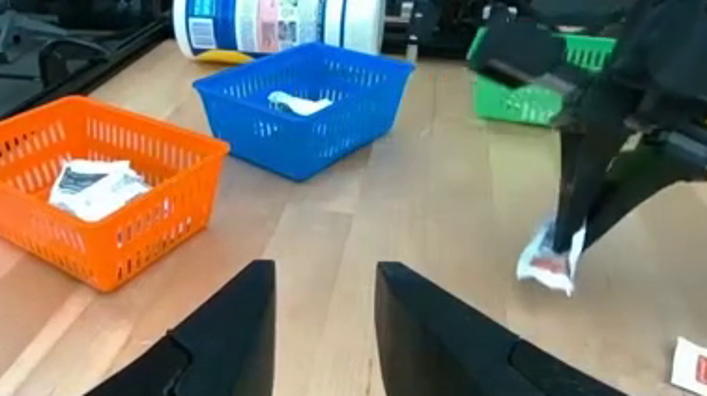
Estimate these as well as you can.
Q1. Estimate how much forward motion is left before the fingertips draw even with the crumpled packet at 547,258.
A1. That'd be 202 mm.

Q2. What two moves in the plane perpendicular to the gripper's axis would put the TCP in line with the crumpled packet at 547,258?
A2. In the gripper's frame, pointing the fingers straight at the crumpled packet at 547,258 calls for a shift of 140 mm right and 96 mm down.

